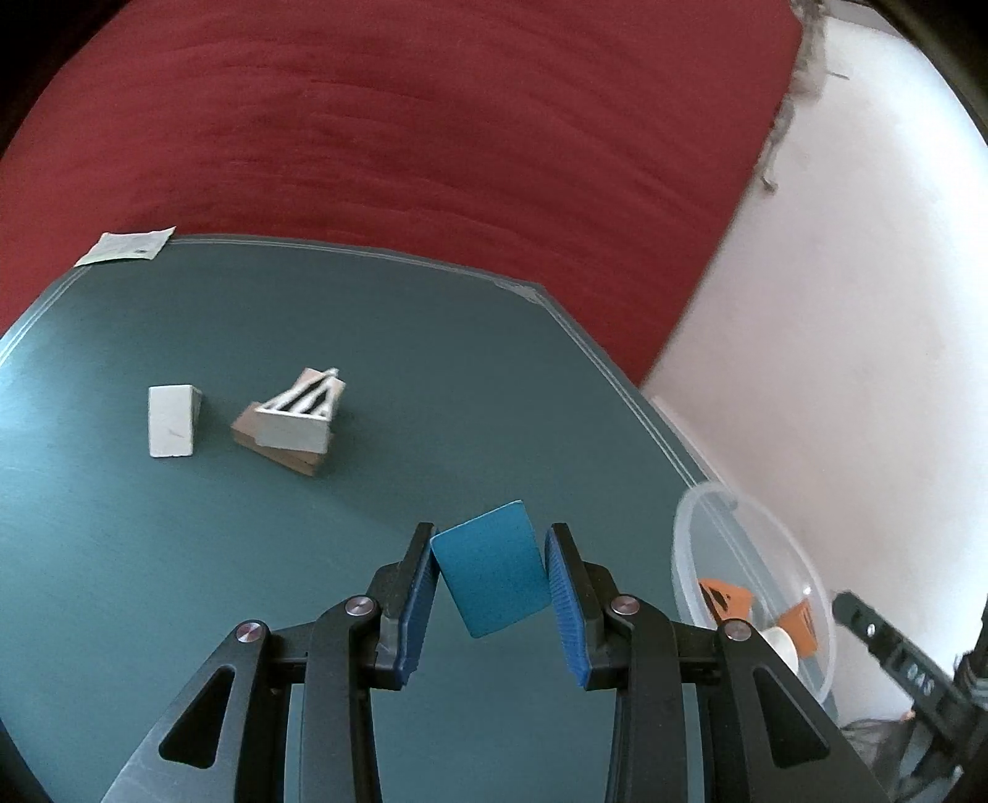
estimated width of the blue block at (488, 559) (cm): 3
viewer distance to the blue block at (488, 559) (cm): 10
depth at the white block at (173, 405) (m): 0.17
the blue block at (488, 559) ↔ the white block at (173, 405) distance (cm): 21
